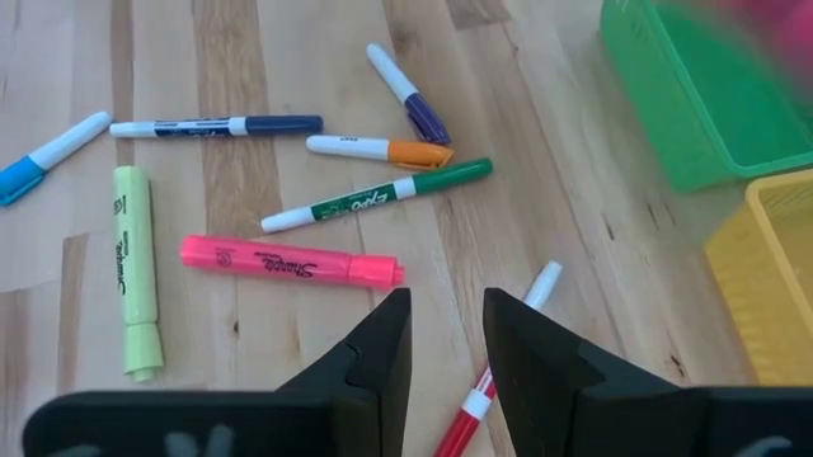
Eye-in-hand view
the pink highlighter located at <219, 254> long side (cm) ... 12
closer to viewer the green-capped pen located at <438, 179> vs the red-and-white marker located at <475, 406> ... red-and-white marker
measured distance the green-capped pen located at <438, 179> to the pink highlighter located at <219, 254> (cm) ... 13
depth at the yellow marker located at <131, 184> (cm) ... 24
